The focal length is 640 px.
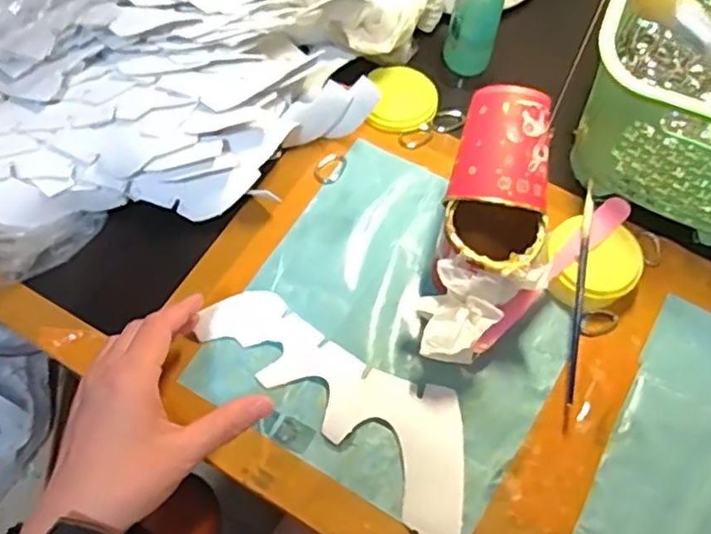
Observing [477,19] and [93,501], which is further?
[477,19]

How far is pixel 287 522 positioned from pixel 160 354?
27.9cm

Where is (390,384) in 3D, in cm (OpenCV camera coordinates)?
(2.4, 8.2, 43.6)

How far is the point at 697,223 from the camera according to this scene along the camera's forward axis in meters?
0.489

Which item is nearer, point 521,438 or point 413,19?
point 521,438

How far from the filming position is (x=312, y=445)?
41.8 cm

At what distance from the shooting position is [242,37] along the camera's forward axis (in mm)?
476

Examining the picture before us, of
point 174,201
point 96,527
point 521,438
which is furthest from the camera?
point 174,201

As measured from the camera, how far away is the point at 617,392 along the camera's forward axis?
444 mm

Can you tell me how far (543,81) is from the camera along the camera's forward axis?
0.646 meters

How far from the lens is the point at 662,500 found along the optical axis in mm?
410

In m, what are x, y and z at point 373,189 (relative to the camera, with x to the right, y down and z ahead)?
(0.013, -0.060, 0.519)

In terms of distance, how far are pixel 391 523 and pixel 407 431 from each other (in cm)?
6.0

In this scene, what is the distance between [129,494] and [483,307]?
0.236 metres

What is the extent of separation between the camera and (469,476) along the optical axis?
411 millimetres

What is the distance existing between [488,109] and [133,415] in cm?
28.6

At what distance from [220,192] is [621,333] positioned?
308mm

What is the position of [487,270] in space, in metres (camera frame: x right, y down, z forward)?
(0.083, 0.003, 0.410)

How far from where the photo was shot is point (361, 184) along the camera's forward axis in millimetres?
522

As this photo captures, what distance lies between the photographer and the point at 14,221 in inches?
17.87

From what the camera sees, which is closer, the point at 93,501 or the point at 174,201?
the point at 93,501

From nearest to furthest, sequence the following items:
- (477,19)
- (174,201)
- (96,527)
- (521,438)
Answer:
(96,527) → (521,438) → (174,201) → (477,19)
